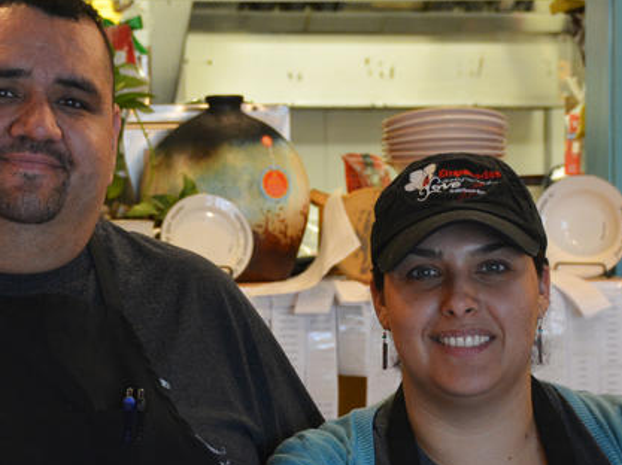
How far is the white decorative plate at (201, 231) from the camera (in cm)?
299.0
